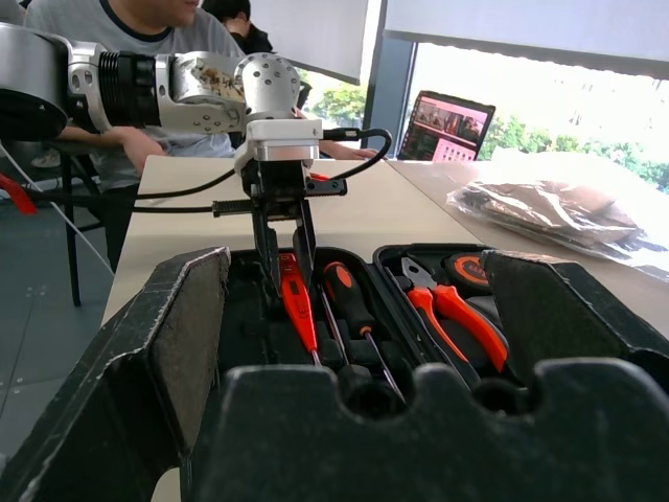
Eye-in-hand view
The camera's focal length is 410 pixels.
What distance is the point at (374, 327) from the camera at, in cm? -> 30.3 centimetres
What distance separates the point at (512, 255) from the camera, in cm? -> 9.0 centimetres
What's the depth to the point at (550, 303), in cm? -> 7.4 centimetres
